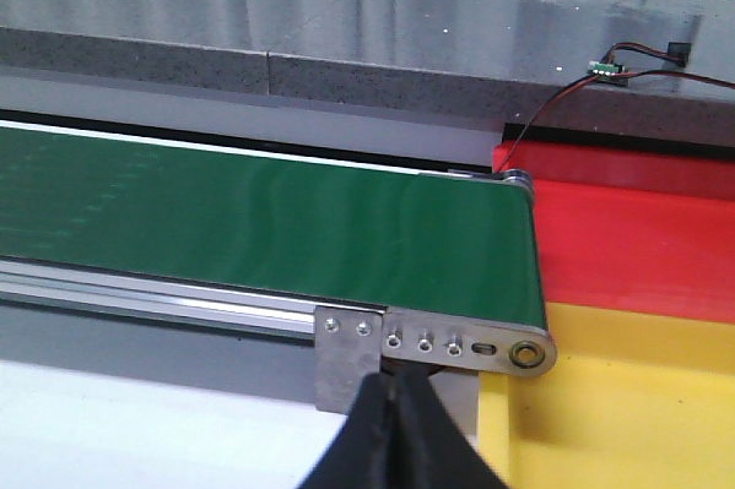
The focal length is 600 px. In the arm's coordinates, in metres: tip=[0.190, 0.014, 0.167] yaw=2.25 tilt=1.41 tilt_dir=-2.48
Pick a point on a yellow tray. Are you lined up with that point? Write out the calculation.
Yellow tray: pixel (644, 445)
Going straight down, the gripper lands: below the image
Error right in the image ~ 0.133 m
Error up in the image ~ 0.137 m
Image right, in the arm's axes = (cos(yaw), sin(yaw)) = (cos(2.25), sin(2.25)) = (-0.628, 0.778)
Image up, in the arm's axes = (-sin(yaw), cos(yaw)) = (-0.778, -0.628)
Move = error right * image right + error up * image up = 0.133 * (-0.628, 0.778) + 0.137 * (-0.778, -0.628) = (-0.190, 0.017) m
Goal = tip + move = (0.190, 0.014) + (-0.190, 0.017) = (0.000, 0.031) m
Length of the move = sqrt((-0.190)**2 + 0.017**2) = 0.191 m
Lined up (within 0.02 m)? 0.191 >= 0.02, so no
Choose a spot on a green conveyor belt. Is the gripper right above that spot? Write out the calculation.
Green conveyor belt: pixel (317, 228)
Going straight down, the gripper lands: below the image
Error right in the image ~ -0.041 m
Error up in the image ~ 0.222 m
Image right, in the arm's axes = (cos(yaw), sin(yaw)) = (cos(2.25), sin(2.25)) = (-0.628, 0.778)
Image up, in the arm's axes = (-sin(yaw), cos(yaw)) = (-0.778, -0.628)
Move = error right * image right + error up * image up = -0.041 * (-0.628, 0.778) + 0.222 * (-0.778, -0.628) = (-0.147, -0.171) m
Goal = tip + move = (0.190, 0.014) + (-0.147, -0.171) = (0.043, -0.157) m
Length of the move = sqrt((-0.147)**2 + (-0.171)**2) = 0.225 m
Lined up (within 0.02 m)? 0.225 >= 0.02, so no
